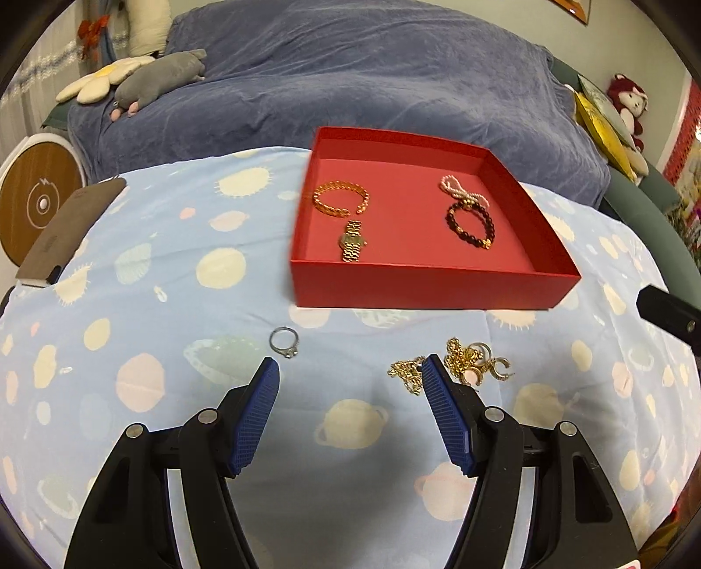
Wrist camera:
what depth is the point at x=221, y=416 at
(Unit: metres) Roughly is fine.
I'd say 0.07 m.
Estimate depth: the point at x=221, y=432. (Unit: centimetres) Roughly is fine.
Its depth is about 7 cm.
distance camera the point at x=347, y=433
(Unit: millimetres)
Looks like 146 mm.
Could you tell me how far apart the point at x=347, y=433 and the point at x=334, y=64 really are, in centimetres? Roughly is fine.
115 cm
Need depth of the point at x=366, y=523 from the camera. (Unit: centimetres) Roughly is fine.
11 cm from the camera.
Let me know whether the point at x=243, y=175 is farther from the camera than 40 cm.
No.
